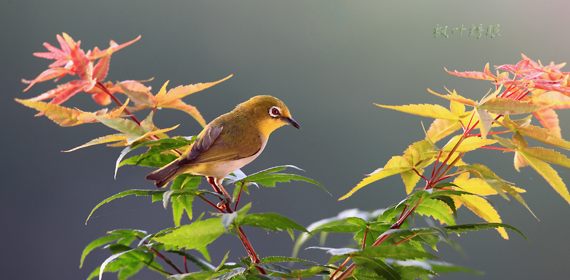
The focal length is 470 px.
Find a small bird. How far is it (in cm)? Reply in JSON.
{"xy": [229, 143], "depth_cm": 29.9}
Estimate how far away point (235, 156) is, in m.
0.299
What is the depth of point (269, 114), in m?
0.320
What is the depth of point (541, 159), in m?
0.269
